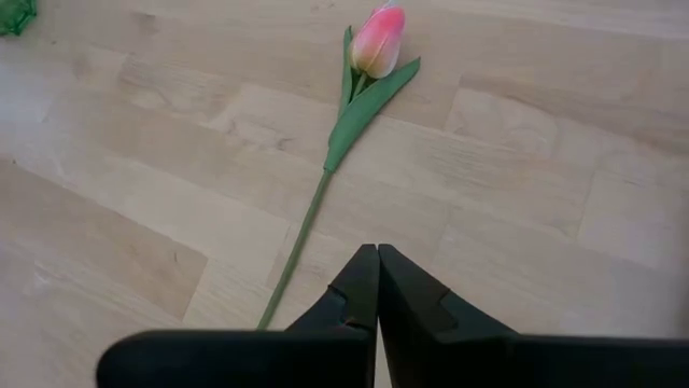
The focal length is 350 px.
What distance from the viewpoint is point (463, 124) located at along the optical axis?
0.233 m

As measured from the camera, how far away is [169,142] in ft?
0.972

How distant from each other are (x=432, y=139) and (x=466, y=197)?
1.82 inches

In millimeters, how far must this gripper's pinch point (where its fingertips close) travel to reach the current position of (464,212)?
126

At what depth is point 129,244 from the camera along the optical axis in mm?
279

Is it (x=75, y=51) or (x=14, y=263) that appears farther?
(x=75, y=51)

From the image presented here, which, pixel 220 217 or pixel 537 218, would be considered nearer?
pixel 537 218

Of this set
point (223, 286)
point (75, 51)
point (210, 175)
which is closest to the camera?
point (223, 286)

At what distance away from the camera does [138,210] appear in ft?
0.936

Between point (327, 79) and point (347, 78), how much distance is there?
0.068ft

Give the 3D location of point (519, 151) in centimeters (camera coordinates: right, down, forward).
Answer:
(11.0, -2.8, 21.9)

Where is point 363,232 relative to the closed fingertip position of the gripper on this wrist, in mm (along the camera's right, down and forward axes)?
(1, 5, 122)

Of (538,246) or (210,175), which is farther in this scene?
(210,175)

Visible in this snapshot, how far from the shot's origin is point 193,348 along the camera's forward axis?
3.4 cm

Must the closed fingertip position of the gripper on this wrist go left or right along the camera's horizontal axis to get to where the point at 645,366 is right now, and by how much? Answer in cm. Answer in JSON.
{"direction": "right", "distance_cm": 2.0}

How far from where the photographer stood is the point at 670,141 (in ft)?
0.652

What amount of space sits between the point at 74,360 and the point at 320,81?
0.936 ft

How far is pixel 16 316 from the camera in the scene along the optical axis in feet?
0.948

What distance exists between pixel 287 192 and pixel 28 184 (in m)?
0.271

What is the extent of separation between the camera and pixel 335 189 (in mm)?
245

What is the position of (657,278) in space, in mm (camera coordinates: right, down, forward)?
(166, 44, 183)

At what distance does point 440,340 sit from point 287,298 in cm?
19.0

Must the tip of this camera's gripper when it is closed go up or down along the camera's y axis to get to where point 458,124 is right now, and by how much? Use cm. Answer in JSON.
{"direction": "up", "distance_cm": 6.7}

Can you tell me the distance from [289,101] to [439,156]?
0.126 metres

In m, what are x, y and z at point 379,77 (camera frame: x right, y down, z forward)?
(0.024, -0.083, 0.243)

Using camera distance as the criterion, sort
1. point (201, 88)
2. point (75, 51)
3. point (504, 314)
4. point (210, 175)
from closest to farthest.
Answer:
point (504, 314) < point (210, 175) < point (201, 88) < point (75, 51)

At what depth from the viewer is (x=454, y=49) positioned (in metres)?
0.250
